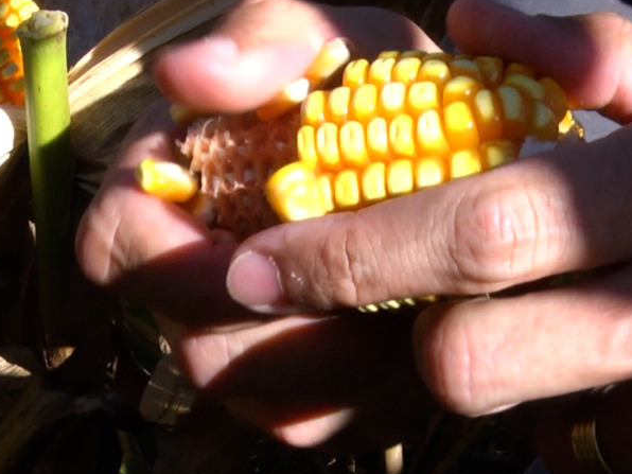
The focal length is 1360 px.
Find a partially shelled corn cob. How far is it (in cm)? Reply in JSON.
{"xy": [360, 139], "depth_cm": 28.1}
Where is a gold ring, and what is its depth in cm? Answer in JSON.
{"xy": [591, 443], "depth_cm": 28.9}
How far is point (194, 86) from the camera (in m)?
0.300
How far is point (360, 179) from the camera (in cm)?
28.2
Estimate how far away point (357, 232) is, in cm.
25.8
